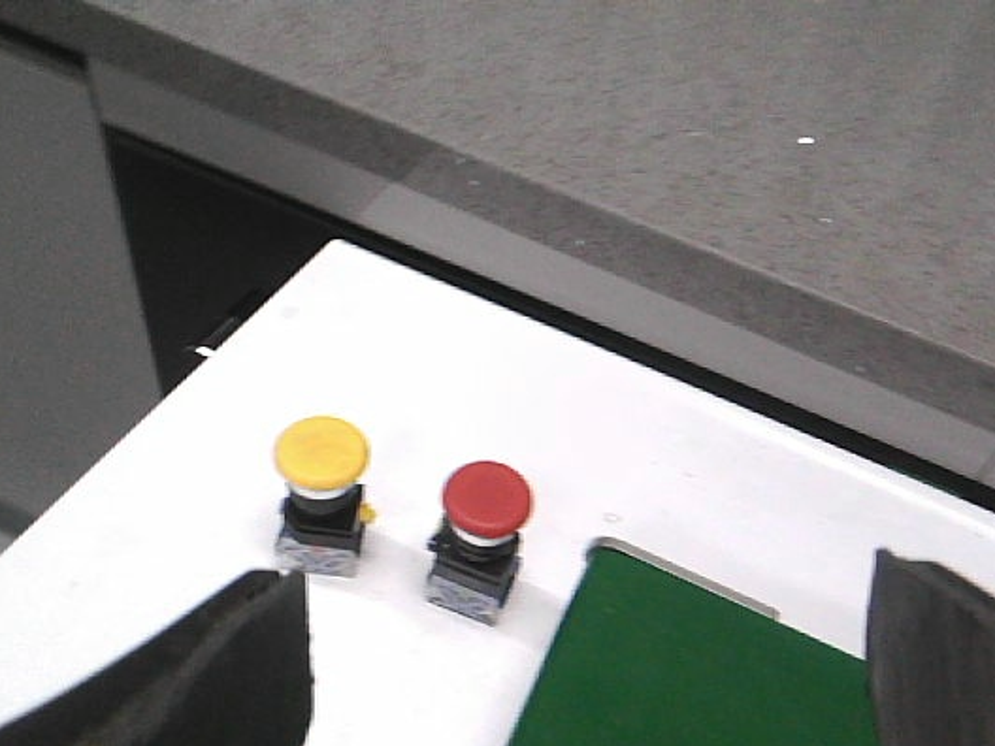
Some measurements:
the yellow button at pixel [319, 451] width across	3.6 centimeters
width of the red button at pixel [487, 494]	3.6 centimeters
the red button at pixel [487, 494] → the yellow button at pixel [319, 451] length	7.1 centimeters
